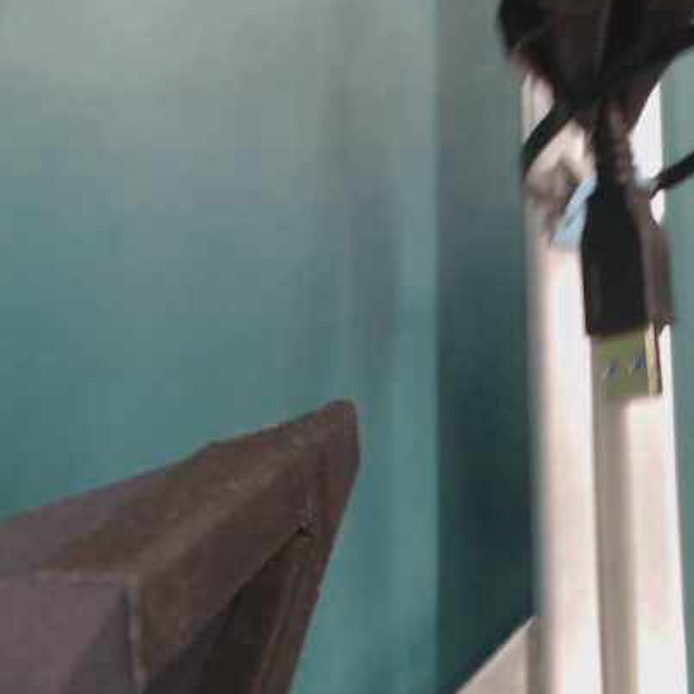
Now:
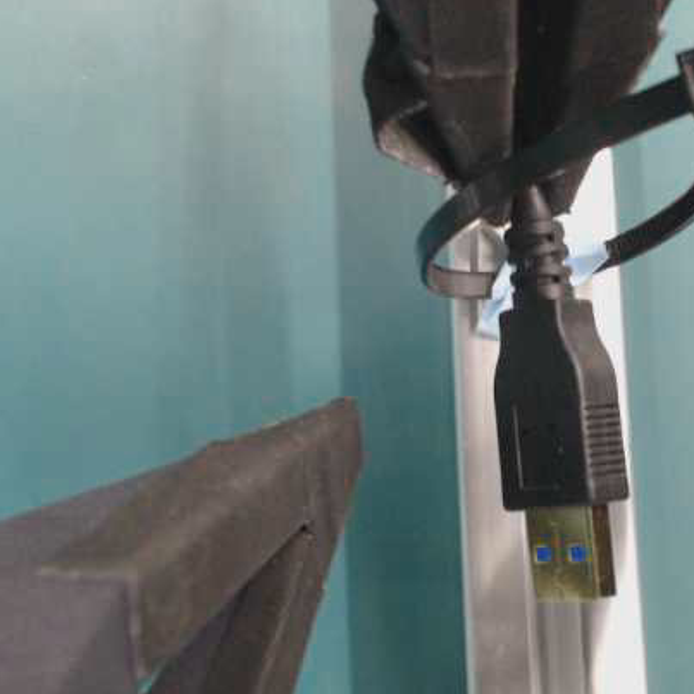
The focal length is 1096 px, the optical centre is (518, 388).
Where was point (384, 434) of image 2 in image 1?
[470, 338]
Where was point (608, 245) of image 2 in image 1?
[659, 175]
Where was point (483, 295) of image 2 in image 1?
[562, 207]
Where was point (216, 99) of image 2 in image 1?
[345, 75]
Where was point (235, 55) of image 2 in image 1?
[361, 43]
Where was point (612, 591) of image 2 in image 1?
[663, 395]
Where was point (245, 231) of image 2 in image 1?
[365, 177]
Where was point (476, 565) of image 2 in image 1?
[548, 422]
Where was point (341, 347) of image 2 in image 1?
[438, 269]
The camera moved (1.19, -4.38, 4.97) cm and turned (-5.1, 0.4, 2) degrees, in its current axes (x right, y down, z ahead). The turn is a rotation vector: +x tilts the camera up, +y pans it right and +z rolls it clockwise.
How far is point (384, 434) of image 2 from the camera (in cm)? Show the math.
In image 1: (470, 338)
Lens distortion: small
Corrected for the turn = (470, 338) rotated by (5.1, -0.4, -2) degrees = (458, 241)
Parallax in y = 241 - 434 = -193 px
Pixels from centre = 241 - 388 = -147 px
Depth = (focal length * move down - pixels from centre * move ahead) / parallax = (1096 * (-4.38) - (-147) * 4.97) / (-193) = (-4800.48 - (-730.59)) / (-193) = -4069.89 / (-193) = 21.1 cm
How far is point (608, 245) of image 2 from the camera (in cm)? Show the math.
In image 1: (659, 175)
Lens distortion: small
Corrected for the turn = (659, 175) rotated by (5.1, -0.4, -2) degrees = (645, 67)
Parallax in y = 67 - 245 = -178 px
Pixels from centre = 67 - 388 = -321 px
Depth = (focal length * move down - pixels from centre * move ahead) / parallax = (1096 * (-4.38) - (-321) * 4.97) / (-178) = (-4800.48 - (-1595.37)) / (-178) = -3205.11 / (-178) = 18.0 cm
